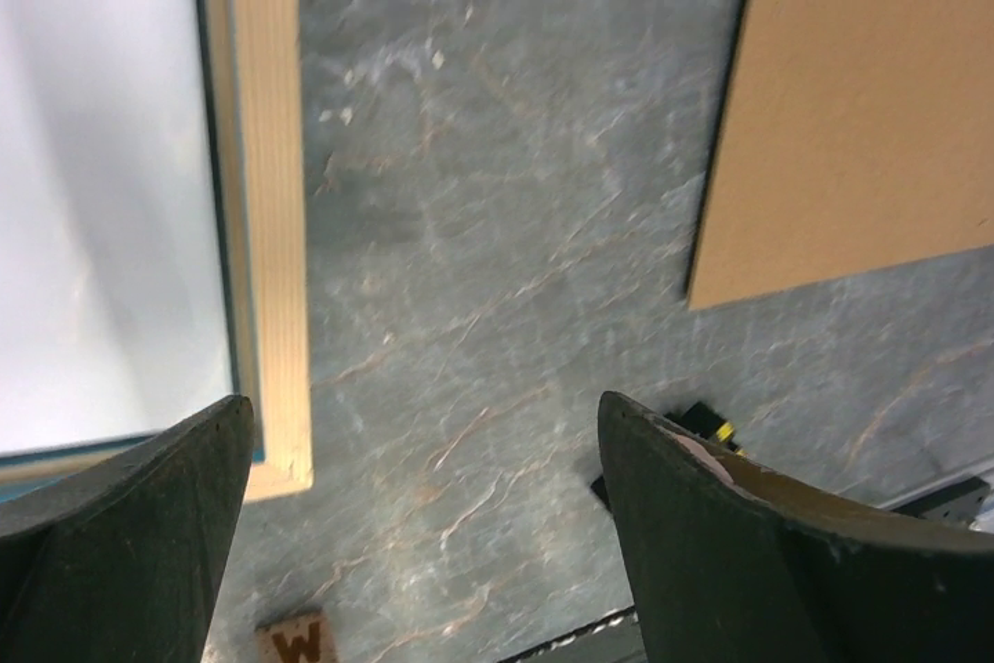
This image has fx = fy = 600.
Question: Lateral offset direction of the brown board at 858,176 relative to the TCP: left or right?
Answer: right

Question: How far away does the brown board at 858,176 sit from the point where this was shot in millimeters? Digits only.
Answer: 257

